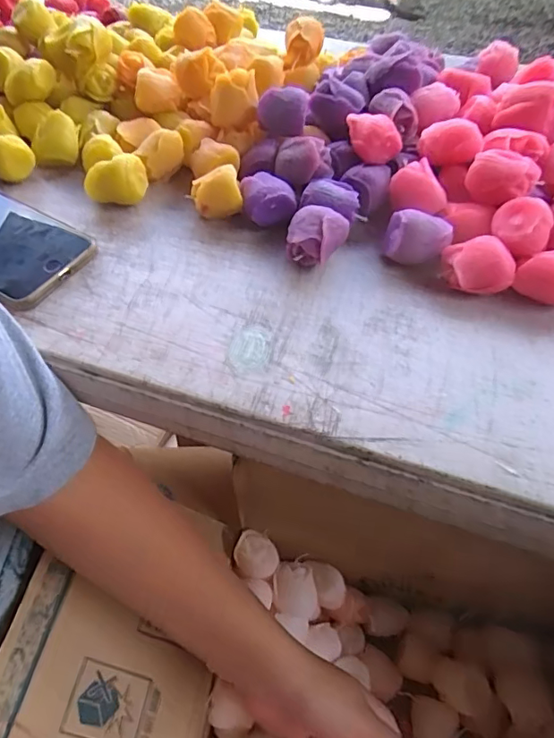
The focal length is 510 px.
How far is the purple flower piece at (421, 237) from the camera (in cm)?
36.1
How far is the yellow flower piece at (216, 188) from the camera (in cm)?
39.9
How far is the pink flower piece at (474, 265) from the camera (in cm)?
34.8
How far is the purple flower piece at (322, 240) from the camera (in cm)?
36.6
